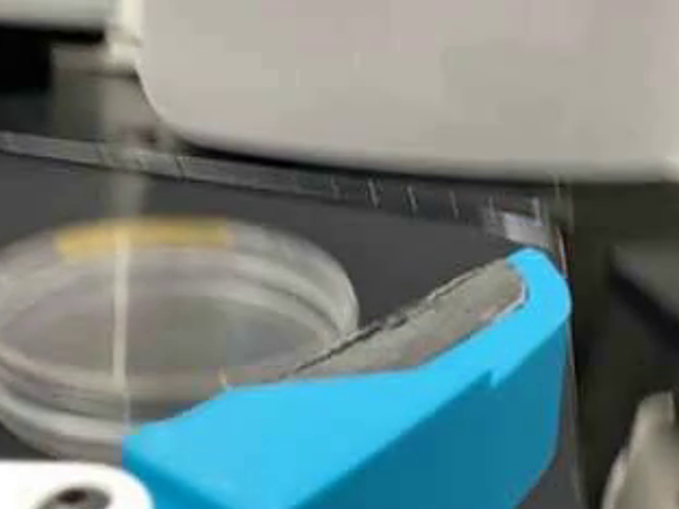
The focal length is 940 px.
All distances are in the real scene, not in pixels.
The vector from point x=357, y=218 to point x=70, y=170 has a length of 0.118 m.
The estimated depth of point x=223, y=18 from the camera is 0.388 m.
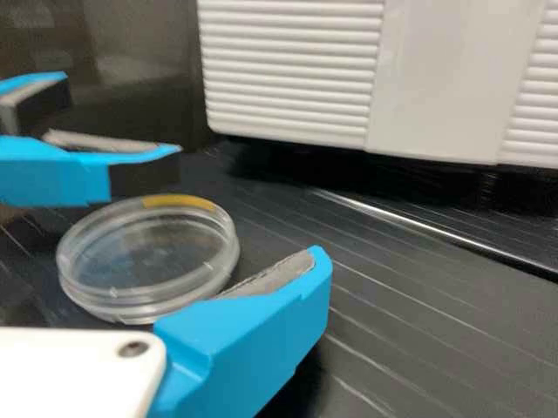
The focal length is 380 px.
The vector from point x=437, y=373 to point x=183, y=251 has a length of 0.146 m.
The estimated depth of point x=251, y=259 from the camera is 0.226 m.
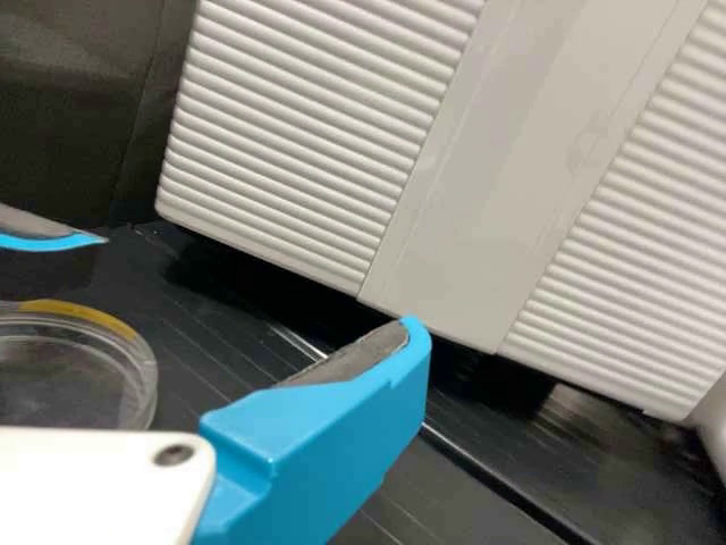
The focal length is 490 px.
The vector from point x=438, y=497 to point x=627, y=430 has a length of 0.162 m.
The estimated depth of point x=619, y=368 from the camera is 0.279 m.
